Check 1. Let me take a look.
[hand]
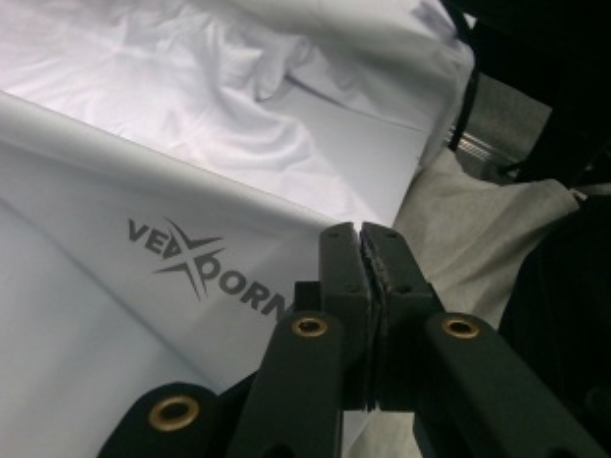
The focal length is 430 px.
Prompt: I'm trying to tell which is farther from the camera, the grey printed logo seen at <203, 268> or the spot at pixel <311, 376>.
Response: I think the grey printed logo seen at <203, 268>.

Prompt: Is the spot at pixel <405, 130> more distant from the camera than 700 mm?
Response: No.

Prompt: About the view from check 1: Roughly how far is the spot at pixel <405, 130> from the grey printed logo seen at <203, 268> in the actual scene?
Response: Estimated: 171 mm.

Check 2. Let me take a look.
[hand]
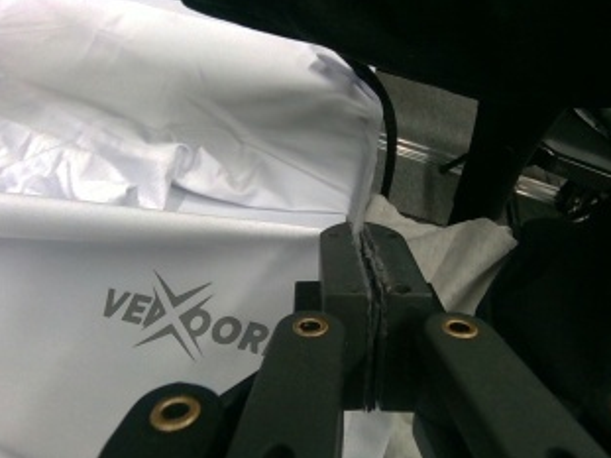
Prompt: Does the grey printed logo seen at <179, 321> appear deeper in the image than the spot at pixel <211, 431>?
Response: Yes.

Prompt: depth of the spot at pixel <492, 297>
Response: Roughly 270 mm from the viewpoint.

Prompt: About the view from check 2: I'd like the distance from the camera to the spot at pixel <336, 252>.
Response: Depth: 102 mm.

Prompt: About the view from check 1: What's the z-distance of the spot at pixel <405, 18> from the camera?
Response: Roughly 366 mm.

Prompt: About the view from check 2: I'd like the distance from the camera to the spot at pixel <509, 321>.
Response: Roughly 253 mm from the viewpoint.

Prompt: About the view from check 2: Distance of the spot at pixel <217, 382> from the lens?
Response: Roughly 172 mm.

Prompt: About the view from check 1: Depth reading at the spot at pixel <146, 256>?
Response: Approximately 175 mm.

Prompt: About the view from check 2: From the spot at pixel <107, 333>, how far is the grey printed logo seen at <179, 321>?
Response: 29 mm or so.

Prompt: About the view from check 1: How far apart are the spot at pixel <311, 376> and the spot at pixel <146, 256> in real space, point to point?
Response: 131 mm or so.

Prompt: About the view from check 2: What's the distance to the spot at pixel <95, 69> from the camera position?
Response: About 300 mm.

